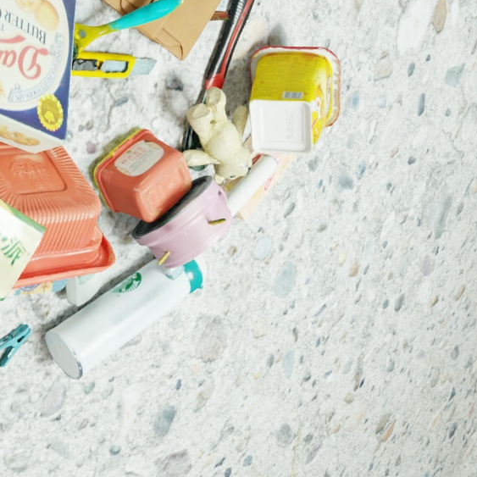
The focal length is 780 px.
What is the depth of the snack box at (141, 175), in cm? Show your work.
Edges: (110, 210), (175, 148)
Real size parallel to the image plane ≈ 10.3 cm
Apparent size = √((175 - 110)² + (210 - 148)²) = 90 px
Depth = focal length × real size / apparent size = 780 × 10.3 / 90 = 89.3 cm
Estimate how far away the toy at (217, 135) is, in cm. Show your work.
Edges: (218, 88), (218, 183)
Real size parallel to the image plane ≈ 11.6 cm
Apparent size = 183 - 88 = 95 px
Depth = focal length × real size / apparent size = 780 × 11.6 / 95 = 95.2 cm
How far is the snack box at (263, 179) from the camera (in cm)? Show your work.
Edges: (289, 153), (239, 218)
Real size parallel to the image plane ≈ 11.4 cm
Apparent size = √((289 - 239)² + (218 - 153)²) = 82 px
Depth = focal length × real size / apparent size = 780 × 11.4 / 82 = 108.4 cm
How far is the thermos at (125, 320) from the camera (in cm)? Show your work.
Edges: (54, 362), (202, 260)
Real size parallel to the image plane ≈ 22.2 cm
Apparent size = √((202 - 54)² + (362 - 260)²) = 180 px
Depth = focal length × real size / apparent size = 780 × 22.2 / 180 = 96.2 cm
